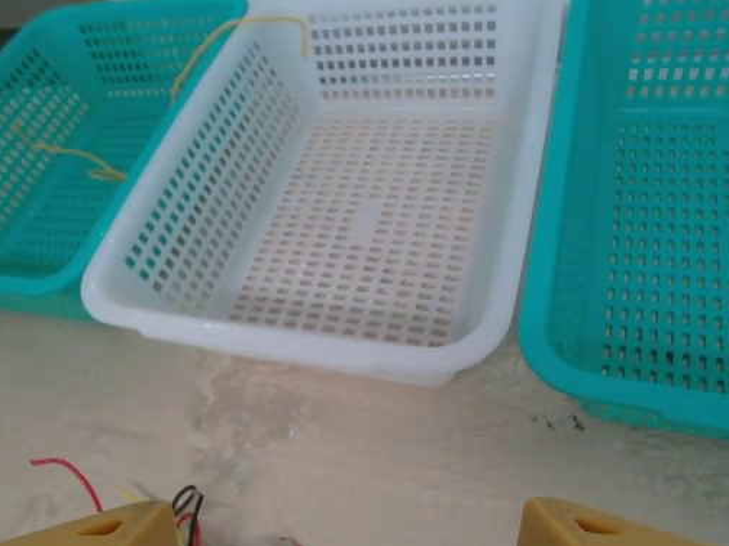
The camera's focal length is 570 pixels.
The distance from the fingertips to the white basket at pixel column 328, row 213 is 406 millimeters.
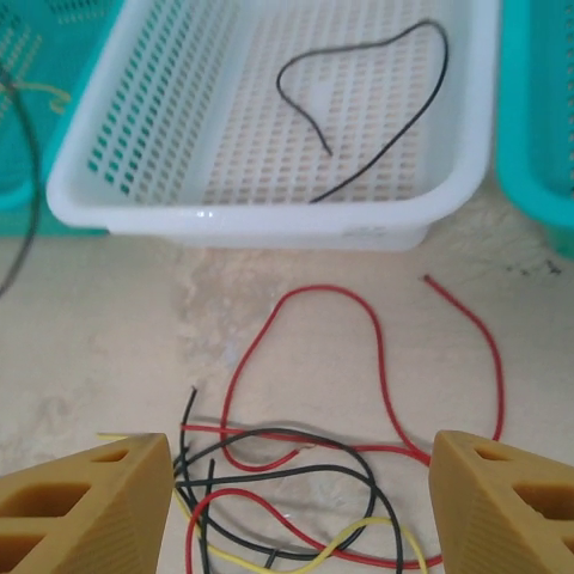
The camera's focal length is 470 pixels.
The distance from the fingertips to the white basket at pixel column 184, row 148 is 344 millimeters.
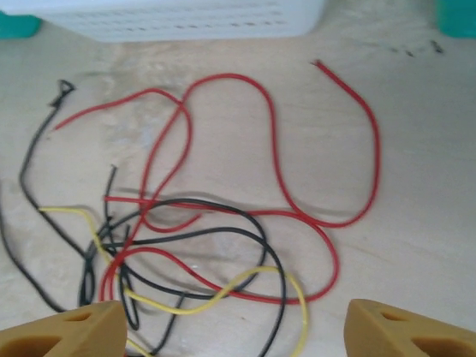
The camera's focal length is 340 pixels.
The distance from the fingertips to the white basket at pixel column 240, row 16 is 186 millimeters.
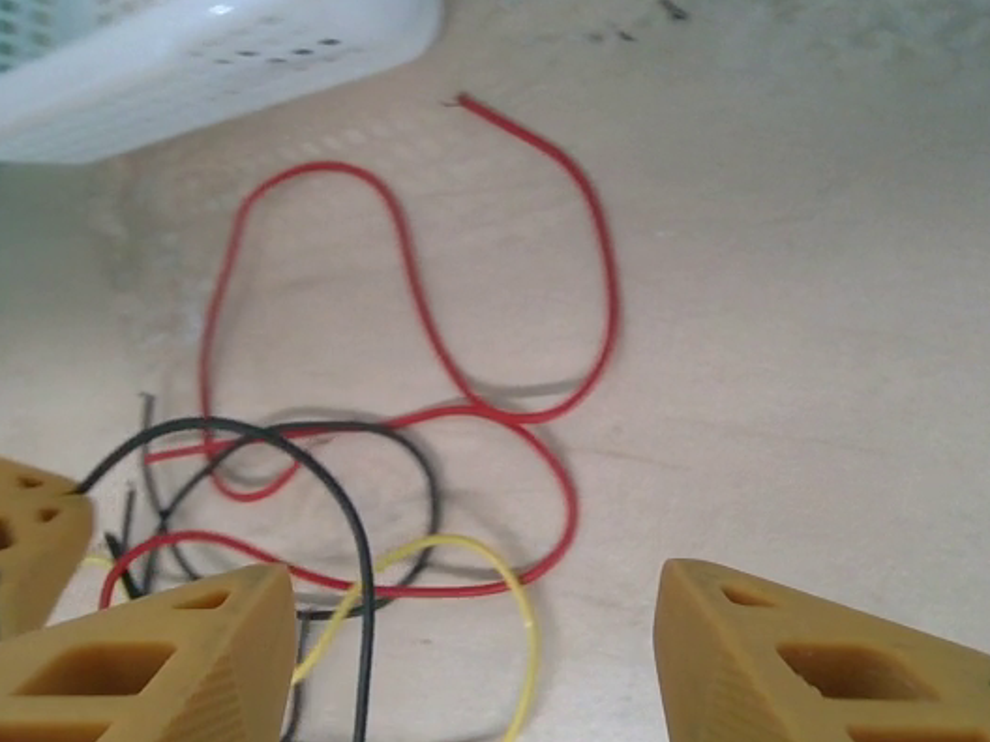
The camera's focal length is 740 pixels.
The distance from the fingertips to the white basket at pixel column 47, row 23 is 359 millimeters.
